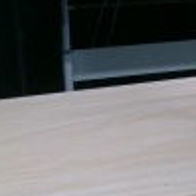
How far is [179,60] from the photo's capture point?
6.730 ft

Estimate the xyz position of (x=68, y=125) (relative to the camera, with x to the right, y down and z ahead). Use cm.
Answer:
(-2.8, 2.7, 40.8)

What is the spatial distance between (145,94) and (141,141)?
0.130 meters

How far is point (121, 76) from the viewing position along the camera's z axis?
2109 mm

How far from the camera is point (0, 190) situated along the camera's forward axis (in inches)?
11.64

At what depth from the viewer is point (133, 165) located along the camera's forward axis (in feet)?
1.075

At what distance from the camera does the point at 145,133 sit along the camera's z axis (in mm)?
385

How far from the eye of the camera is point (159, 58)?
2.060 m

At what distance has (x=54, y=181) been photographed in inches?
12.10

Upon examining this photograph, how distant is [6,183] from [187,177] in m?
0.131

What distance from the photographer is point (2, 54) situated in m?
1.840

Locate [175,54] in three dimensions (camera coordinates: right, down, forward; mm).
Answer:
(358, -197, 2047)

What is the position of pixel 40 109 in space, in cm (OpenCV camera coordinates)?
(-6.0, 1.3, 44.9)

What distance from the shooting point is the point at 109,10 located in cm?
220.6
